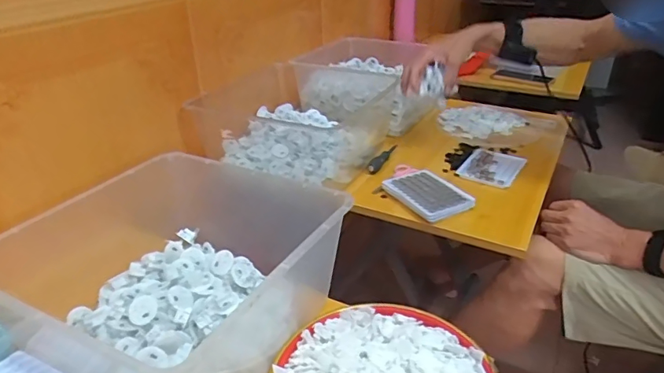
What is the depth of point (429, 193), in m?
0.814
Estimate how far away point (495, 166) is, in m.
0.923
